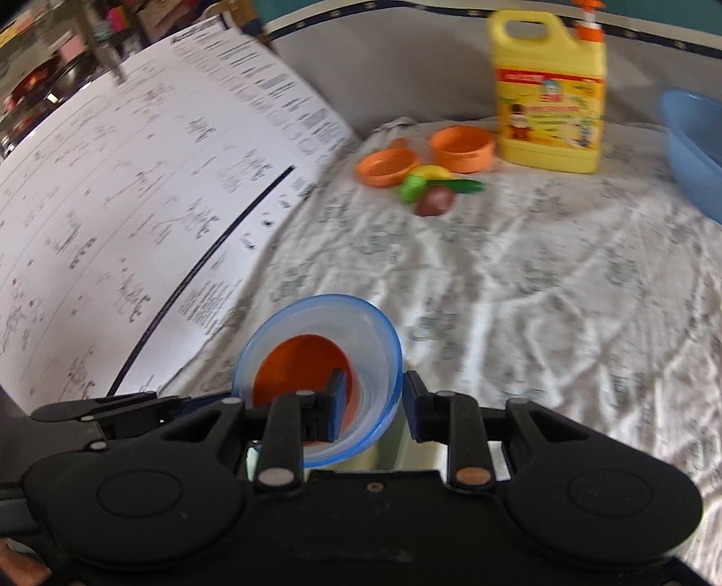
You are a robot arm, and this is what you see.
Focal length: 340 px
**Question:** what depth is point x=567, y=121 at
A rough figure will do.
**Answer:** The depth of point x=567, y=121 is 34 centimetres.

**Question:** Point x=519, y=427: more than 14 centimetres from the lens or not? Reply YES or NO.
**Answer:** NO.

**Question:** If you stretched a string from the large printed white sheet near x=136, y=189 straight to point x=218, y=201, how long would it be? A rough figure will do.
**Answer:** Going straight from the large printed white sheet near x=136, y=189 to point x=218, y=201 covers 14 centimetres.

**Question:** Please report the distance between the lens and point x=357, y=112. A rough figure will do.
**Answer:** In this image, the depth of point x=357, y=112 is roughly 64 centimetres.

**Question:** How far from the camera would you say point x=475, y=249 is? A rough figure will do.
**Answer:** From where the picture was taken, point x=475, y=249 is about 35 centimetres away.

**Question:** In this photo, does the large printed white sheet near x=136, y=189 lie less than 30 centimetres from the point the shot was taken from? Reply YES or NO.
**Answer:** NO.

